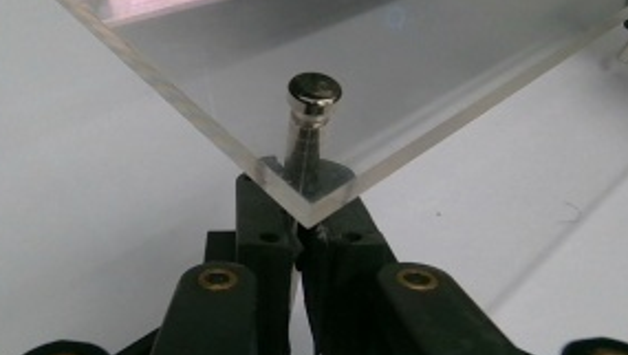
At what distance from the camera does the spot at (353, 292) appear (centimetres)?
7.9 centimetres
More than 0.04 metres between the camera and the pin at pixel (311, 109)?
yes
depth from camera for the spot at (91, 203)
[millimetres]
131 millimetres
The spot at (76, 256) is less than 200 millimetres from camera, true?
yes
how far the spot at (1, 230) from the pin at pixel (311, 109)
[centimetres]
9.6 centimetres
